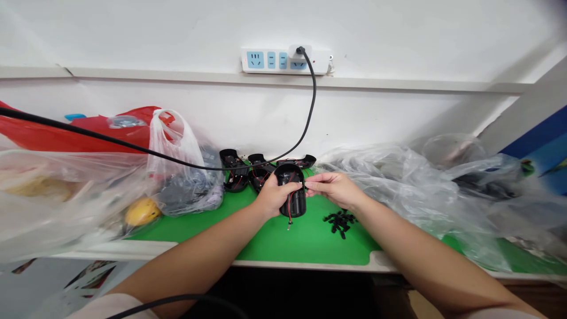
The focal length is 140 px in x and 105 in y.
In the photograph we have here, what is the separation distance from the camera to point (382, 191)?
299mm

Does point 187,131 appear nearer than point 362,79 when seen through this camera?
Yes

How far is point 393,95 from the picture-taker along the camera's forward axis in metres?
0.364

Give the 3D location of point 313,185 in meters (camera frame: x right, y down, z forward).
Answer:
(0.057, 0.072, 0.295)

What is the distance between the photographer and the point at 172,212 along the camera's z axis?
11.55 inches

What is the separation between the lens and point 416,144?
47.0cm

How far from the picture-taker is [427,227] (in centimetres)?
25.9

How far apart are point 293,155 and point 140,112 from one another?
477mm

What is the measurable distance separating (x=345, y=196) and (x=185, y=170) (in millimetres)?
328

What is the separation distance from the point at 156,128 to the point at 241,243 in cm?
32.2

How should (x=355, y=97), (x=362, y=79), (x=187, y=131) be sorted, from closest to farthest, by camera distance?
(x=187, y=131) < (x=362, y=79) < (x=355, y=97)

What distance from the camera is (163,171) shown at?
28.3 cm

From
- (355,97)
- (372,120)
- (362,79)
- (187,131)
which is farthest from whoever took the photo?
(372,120)

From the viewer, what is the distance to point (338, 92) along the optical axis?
36.3 centimetres

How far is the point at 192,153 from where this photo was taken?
28.4 cm

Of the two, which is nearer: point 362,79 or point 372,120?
point 362,79

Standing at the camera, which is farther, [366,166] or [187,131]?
[366,166]

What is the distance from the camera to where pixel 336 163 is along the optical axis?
474 mm

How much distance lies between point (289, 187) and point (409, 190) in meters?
0.232

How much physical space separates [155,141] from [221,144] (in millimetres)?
238

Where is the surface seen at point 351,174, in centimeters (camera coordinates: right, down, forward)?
(16.1, 4.9, 35.0)

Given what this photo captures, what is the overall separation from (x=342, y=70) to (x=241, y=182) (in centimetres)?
45.4

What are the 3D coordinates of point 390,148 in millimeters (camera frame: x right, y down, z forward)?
(314, -45, 423)
